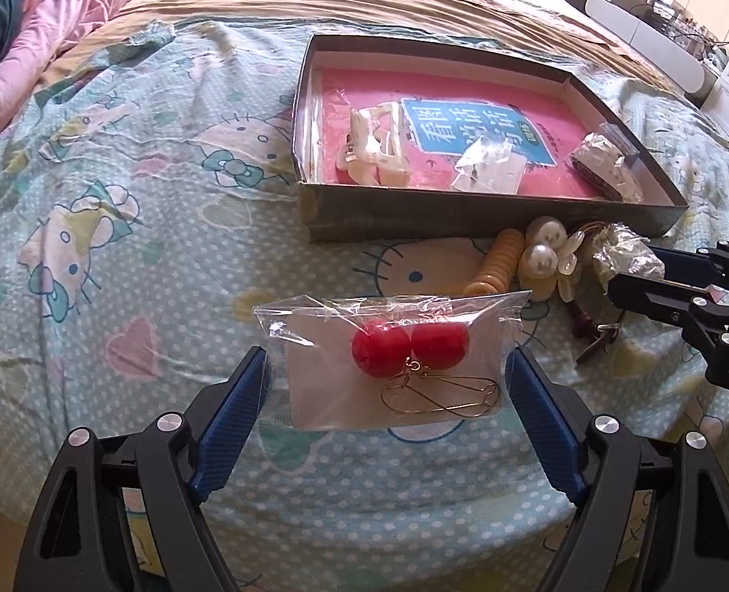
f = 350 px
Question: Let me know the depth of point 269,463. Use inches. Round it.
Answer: 5 in from the camera.

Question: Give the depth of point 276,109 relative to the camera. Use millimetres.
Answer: About 241 mm from the camera.

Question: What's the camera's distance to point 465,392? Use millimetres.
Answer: About 103 mm from the camera.

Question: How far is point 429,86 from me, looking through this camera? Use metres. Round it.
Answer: 0.28 m from the camera.

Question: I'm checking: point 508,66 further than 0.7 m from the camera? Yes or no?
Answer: No

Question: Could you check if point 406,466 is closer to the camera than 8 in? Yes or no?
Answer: Yes

